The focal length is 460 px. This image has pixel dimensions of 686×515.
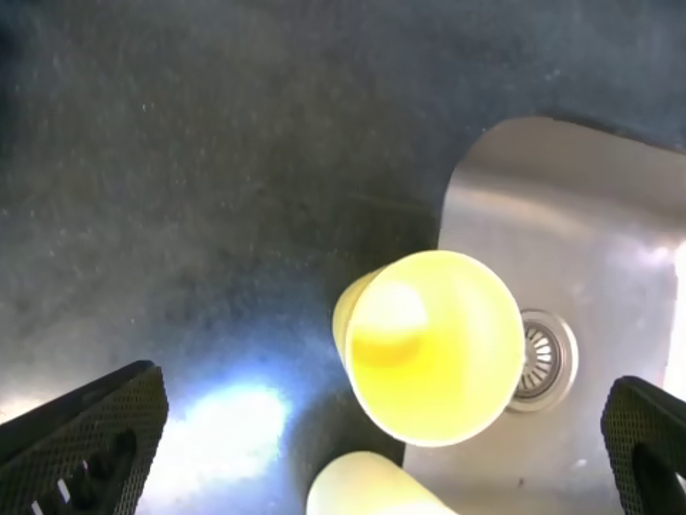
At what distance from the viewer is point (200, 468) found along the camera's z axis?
23.8 cm

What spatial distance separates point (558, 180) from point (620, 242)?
69 millimetres

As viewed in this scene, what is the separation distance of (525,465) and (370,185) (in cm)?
20.6

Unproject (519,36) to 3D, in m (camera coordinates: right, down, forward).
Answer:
(0.116, -0.145, 0.298)

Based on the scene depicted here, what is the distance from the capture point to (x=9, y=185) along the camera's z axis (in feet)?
0.717

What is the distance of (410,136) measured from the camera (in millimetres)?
274

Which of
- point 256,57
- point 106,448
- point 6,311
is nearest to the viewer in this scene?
point 106,448

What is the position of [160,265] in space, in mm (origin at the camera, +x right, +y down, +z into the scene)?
(-92, 4, 237)

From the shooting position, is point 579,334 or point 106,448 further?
point 579,334

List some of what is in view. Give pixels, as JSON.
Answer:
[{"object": "yellow cup", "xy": [428, 344]}]

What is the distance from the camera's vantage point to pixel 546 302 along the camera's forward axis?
305 mm

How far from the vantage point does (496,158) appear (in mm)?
296

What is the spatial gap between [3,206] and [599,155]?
1.167ft

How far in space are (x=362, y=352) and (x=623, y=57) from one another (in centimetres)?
28.5

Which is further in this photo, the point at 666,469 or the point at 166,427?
the point at 166,427

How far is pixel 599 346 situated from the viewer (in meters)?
0.316

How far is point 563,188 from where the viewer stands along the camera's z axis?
310 mm

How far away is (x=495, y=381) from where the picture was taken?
0.648 ft
